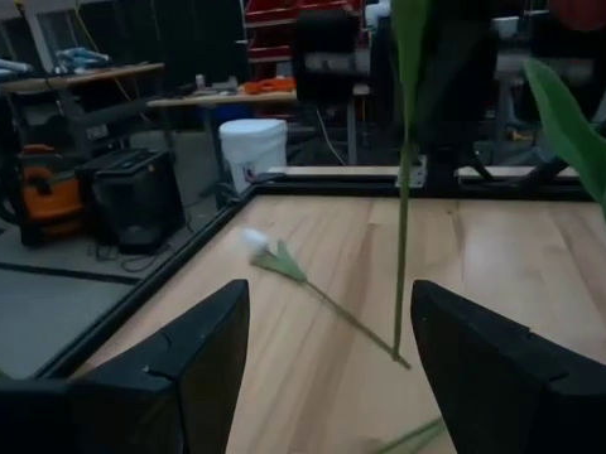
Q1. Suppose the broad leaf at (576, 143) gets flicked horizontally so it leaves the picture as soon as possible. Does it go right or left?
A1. right

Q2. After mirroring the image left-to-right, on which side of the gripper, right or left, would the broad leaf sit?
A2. left

